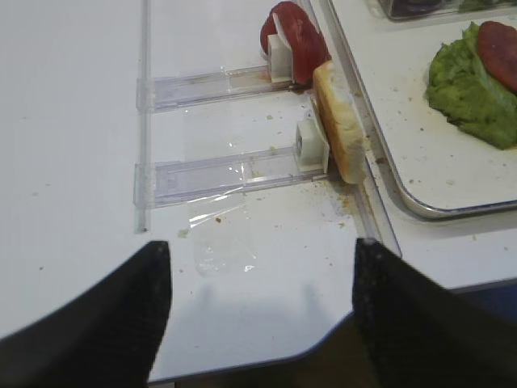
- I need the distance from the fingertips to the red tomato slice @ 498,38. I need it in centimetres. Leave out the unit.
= 29.6
